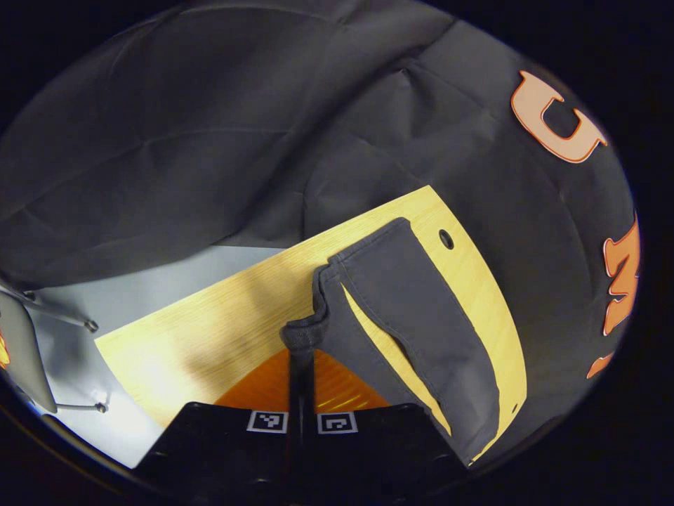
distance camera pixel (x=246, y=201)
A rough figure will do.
0.72 meters
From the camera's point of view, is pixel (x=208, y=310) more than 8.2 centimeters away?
Yep
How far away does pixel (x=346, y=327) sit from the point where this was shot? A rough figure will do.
0.25 meters
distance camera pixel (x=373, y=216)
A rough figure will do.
0.39 meters
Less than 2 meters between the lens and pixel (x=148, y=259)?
Yep
